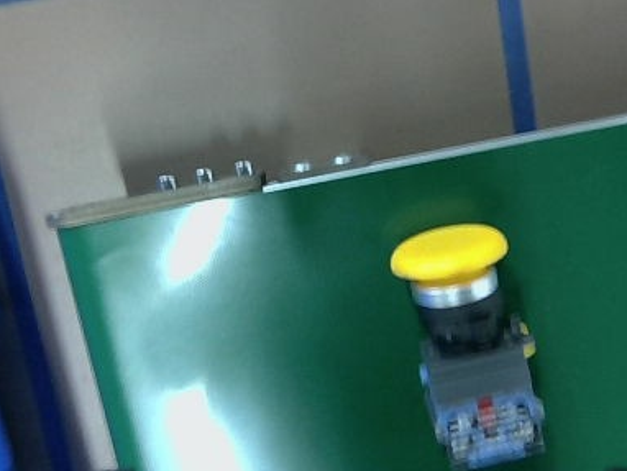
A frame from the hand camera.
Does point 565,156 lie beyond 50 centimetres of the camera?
no
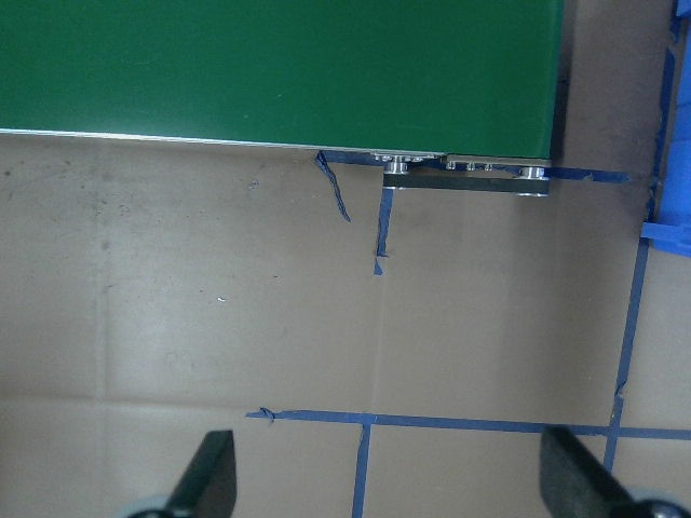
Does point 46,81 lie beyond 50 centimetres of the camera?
no
